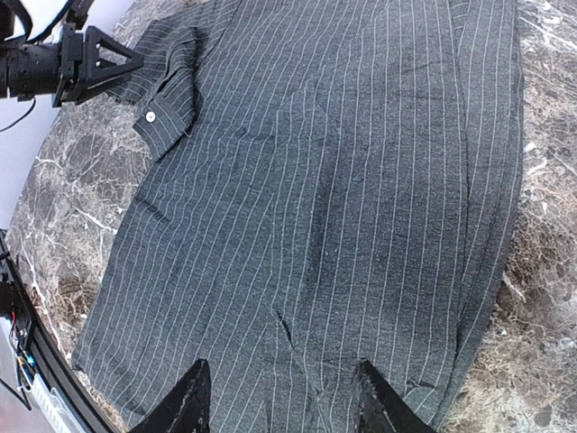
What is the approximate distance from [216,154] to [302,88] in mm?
98

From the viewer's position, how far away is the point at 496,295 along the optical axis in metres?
0.16

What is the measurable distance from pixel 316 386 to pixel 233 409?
7.8 cm

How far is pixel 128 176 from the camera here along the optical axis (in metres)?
0.33

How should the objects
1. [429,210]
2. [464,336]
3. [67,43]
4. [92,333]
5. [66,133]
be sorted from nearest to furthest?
[464,336] < [429,210] < [67,43] < [92,333] < [66,133]

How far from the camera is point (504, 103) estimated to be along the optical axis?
0.612ft

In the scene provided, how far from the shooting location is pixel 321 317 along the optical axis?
199mm

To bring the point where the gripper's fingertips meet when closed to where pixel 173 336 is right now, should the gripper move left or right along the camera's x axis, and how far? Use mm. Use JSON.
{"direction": "left", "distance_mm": 95}

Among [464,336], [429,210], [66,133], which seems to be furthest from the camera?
[66,133]

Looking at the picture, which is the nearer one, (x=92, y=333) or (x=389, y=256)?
(x=389, y=256)

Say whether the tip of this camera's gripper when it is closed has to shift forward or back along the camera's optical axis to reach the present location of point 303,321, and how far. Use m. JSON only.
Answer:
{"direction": "forward", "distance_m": 0.107}

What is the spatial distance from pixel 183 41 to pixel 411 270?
1.154 feet

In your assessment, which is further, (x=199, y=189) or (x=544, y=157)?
(x=199, y=189)

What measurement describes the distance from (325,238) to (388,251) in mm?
44

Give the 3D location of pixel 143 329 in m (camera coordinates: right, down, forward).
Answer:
(-0.131, 0.108, 0.263)

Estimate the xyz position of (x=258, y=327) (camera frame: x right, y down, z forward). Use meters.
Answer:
(-0.017, 0.084, 0.224)

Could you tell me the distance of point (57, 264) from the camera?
35.3 centimetres

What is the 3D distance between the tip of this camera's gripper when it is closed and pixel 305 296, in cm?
11.3

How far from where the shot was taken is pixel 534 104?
7.38 inches

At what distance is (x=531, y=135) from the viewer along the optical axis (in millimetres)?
184

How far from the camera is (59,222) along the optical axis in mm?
376

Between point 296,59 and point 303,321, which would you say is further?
point 296,59

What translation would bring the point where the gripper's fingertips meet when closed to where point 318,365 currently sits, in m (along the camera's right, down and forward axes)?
(0.025, 0.047, 0.096)

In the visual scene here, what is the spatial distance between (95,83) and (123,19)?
1.281ft

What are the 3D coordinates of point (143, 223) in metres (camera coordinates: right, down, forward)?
(-0.137, 0.006, 0.289)

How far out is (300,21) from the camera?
0.29 meters

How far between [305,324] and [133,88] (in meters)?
0.37
